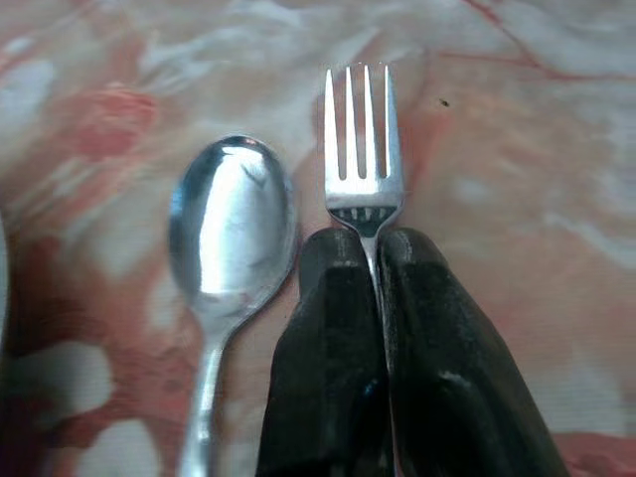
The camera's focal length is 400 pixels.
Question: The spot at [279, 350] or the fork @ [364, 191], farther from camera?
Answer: The fork @ [364, 191]

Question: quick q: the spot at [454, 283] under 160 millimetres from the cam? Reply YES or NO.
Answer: YES

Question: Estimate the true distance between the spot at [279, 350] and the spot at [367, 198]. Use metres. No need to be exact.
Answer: 0.05 metres

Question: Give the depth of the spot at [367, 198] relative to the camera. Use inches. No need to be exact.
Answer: 4 inches

